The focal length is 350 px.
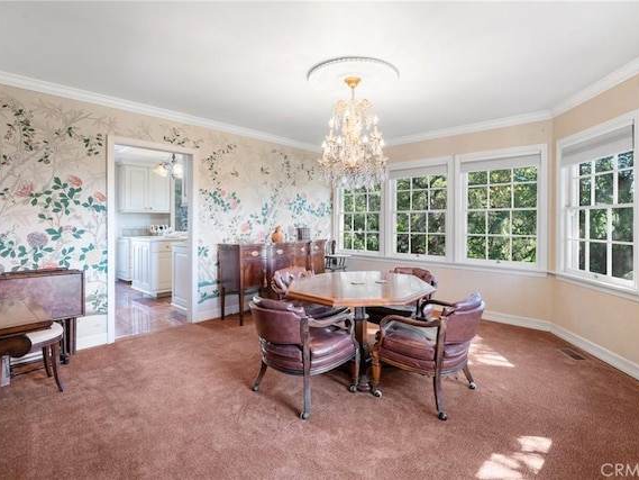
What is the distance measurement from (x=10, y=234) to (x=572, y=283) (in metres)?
5.50

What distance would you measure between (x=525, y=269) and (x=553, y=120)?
175cm

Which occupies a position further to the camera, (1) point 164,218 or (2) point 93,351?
(1) point 164,218

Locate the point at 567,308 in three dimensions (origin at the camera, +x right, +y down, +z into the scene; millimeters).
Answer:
(2695, 743, 3665)

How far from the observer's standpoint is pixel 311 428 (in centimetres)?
215

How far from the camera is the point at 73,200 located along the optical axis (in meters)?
3.50

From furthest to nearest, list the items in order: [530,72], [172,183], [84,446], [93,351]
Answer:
[172,183] > [93,351] > [530,72] > [84,446]

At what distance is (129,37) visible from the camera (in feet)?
8.18

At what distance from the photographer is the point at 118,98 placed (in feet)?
12.0

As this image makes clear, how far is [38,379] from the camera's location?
2.87 metres

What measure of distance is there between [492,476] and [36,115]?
450 cm

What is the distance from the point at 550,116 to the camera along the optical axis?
12.8ft

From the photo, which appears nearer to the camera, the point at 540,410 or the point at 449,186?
the point at 540,410

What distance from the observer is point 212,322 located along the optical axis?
14.8ft

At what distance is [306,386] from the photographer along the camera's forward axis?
230 cm

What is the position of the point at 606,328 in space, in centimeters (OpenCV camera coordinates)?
(265, 82, 310)

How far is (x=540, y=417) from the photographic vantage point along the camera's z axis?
222cm

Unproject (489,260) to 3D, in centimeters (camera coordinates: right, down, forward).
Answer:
(224, 27, 449)

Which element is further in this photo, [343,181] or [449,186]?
[449,186]

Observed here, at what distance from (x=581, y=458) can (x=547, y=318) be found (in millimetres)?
2512

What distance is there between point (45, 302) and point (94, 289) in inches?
23.6

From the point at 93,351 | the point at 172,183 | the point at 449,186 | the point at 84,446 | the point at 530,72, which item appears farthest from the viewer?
the point at 172,183

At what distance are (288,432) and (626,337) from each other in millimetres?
2936
